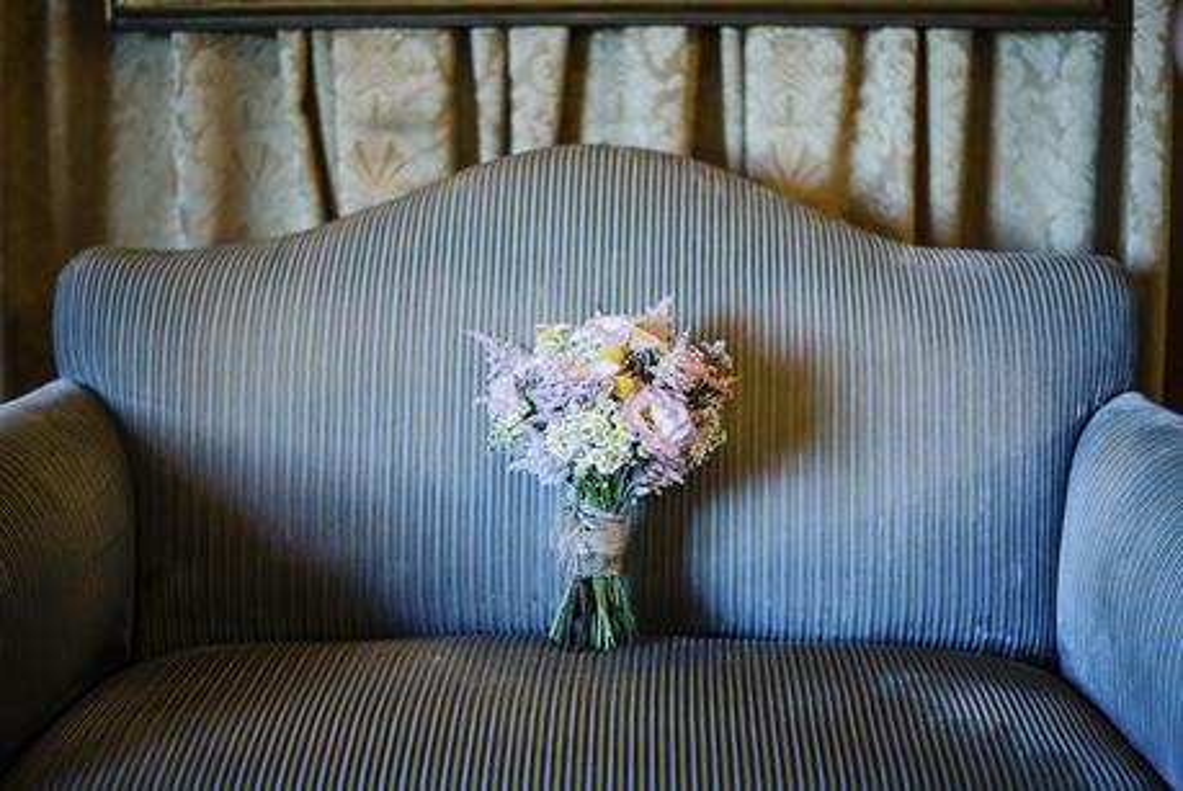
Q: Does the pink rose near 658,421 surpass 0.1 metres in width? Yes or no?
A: no
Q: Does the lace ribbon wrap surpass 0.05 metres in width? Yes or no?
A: yes
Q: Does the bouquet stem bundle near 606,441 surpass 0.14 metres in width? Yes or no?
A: yes
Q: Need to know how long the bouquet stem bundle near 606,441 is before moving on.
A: 0.35 metres
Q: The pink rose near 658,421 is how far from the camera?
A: 2.00 metres
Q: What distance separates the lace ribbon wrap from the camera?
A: 2.10 metres
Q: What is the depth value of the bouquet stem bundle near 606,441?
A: 2.01 metres
